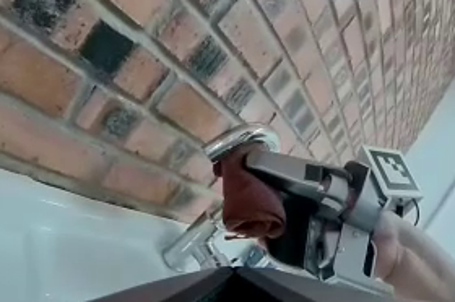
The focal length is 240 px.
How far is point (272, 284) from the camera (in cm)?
8.7
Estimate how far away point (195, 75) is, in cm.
28.9
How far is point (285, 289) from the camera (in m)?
0.08
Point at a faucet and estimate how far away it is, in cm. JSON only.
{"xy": [192, 245], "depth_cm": 36.5}
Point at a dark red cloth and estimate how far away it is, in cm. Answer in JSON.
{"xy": [254, 213], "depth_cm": 21.7}
